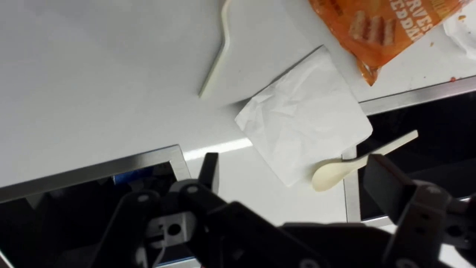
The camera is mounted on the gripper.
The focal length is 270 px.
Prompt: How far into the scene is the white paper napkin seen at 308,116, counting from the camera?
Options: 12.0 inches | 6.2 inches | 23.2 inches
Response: 12.0 inches

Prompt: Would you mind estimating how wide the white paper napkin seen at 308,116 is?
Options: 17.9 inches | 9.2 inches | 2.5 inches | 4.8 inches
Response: 4.8 inches

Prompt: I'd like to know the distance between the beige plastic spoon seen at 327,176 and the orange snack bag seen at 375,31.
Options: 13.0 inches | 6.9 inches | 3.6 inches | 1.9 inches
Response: 6.9 inches

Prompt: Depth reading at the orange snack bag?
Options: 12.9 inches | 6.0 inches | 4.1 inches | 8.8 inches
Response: 8.8 inches

